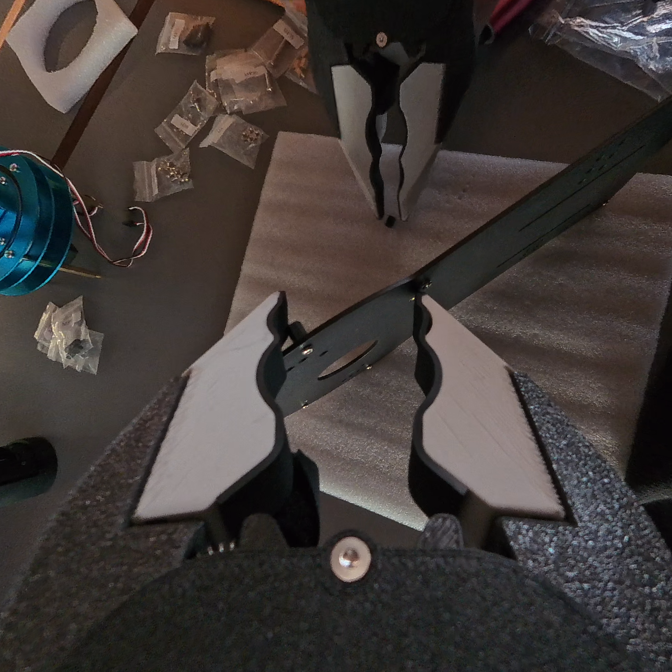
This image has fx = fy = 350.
The range offset of the surface at column 269, row 328 beyond the surface at column 41, row 561 is 5.4 centimetres.
Of the two, the surface at column 214, row 265 and the surface at column 272, row 367, the one nearest the camera is the surface at column 272, row 367.
Measured from the camera, the surface at column 47, row 74 is 38.1 centimetres away.
From the camera's viewpoint, the farther of the surface at column 158, row 380 and the surface at column 449, row 300 is the surface at column 158, row 380.
The vector from the surface at column 41, row 561 to the surface at column 158, row 380 has a length of 30.0 centimetres.
distance from the surface at column 449, row 300 to the surface at column 272, row 367 is roughly 13.6 centimetres
